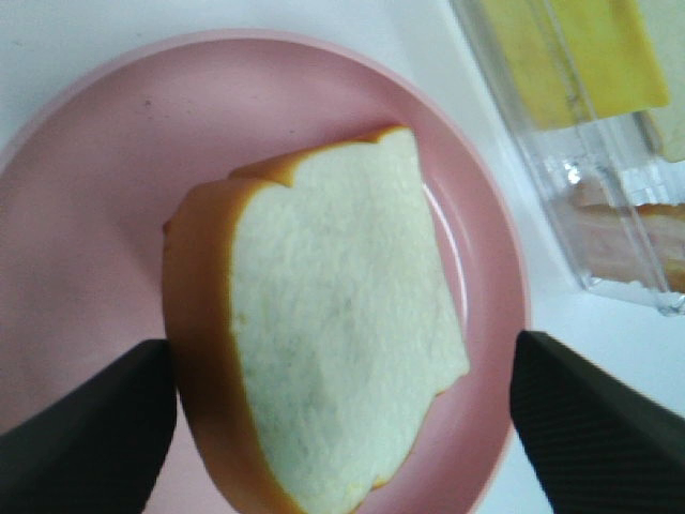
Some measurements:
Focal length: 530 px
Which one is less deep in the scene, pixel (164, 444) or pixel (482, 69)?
Looks like pixel (164, 444).
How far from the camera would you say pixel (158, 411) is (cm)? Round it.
About 11 cm from the camera.
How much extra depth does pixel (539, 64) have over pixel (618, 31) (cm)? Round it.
Close to 4 cm.
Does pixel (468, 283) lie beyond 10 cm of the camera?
yes
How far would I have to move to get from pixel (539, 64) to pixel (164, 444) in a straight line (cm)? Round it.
That's roughly 21 cm.
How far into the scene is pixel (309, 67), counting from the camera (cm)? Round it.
It's roughly 19 cm from the lens.
